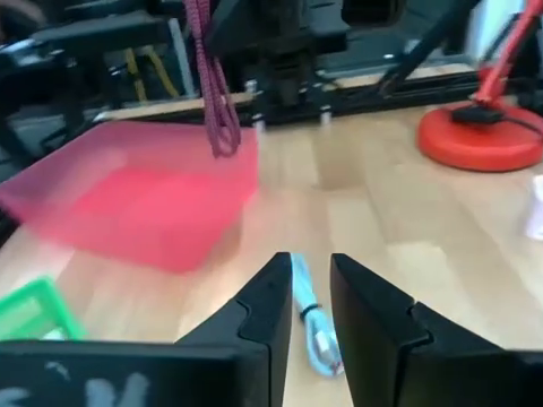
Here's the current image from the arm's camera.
need distance pixel <129, 308> to pixel <182, 261>
Report lengths in centimeters. Tell me briefly.
Answer:
As the crow flies, pixel <129, 308> to pixel <182, 261> is 6.1 centimetres.
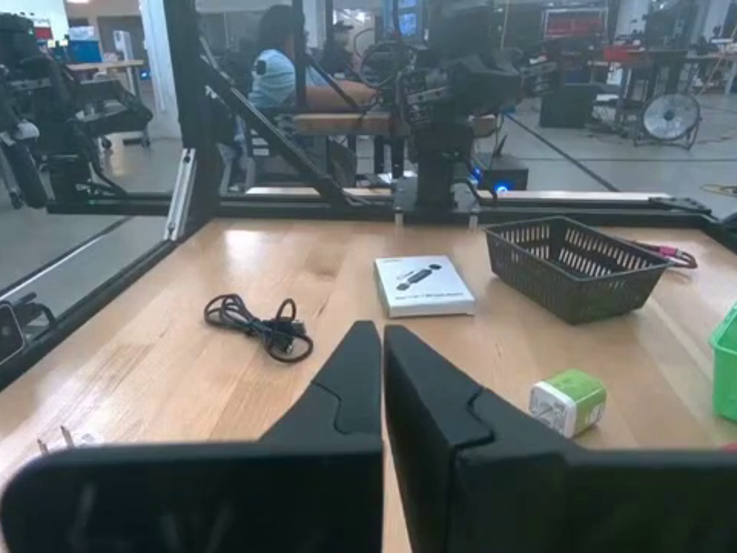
need distance pixel <320, 126> to pixel <476, 503>
Report lengths in centimeters. Tell me briefly.
Answer:
As the crow flies, pixel <320, 126> to pixel <476, 503> is 192.7 centimetres.
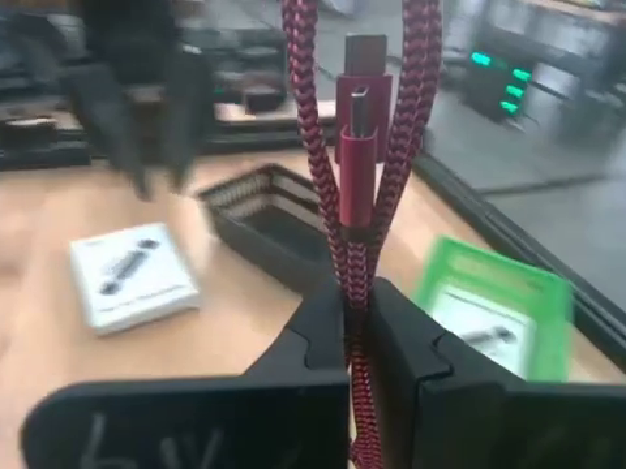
need distance pixel <197, 93> to pixel <278, 370>
Report lengths in centimeters. Tell me briefly.
Answer:
As the crow flies, pixel <197, 93> to pixel <278, 370> is 22.4 centimetres.
